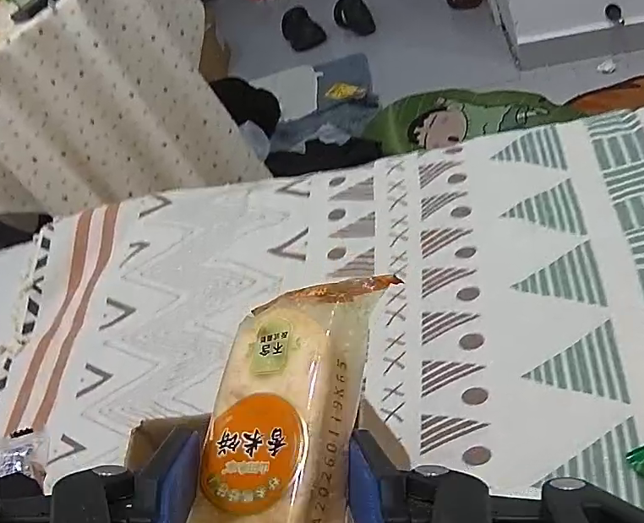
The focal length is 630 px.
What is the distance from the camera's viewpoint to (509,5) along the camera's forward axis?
1.404 meters

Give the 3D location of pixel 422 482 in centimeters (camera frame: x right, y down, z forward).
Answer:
(1.7, 3.5, 9.7)

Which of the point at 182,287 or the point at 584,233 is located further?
the point at 182,287

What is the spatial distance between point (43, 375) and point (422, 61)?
140.6 centimetres

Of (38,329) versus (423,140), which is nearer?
(38,329)

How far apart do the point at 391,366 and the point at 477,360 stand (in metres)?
0.068

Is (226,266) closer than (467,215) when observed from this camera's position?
No

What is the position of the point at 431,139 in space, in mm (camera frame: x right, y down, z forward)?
(255, -282, 1431)

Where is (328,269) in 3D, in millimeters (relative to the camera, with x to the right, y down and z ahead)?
(6, 8, 578)

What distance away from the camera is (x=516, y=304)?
1.515ft

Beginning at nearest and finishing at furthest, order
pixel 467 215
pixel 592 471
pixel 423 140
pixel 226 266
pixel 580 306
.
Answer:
pixel 592 471 < pixel 580 306 < pixel 467 215 < pixel 226 266 < pixel 423 140

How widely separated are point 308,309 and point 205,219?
54.7 centimetres

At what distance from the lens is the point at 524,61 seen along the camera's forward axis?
1.493 m

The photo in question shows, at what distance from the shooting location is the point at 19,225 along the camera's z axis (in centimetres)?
125.7

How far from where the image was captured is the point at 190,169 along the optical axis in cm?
89.6

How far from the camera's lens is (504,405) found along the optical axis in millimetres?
404

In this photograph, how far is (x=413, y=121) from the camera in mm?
1510

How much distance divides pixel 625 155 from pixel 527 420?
28.4 cm

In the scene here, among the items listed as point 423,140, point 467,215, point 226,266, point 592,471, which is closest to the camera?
point 592,471

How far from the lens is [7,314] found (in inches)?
27.74

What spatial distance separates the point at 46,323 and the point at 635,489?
61.0cm

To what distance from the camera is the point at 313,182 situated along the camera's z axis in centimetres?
66.8

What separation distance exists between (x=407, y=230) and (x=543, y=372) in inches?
7.87
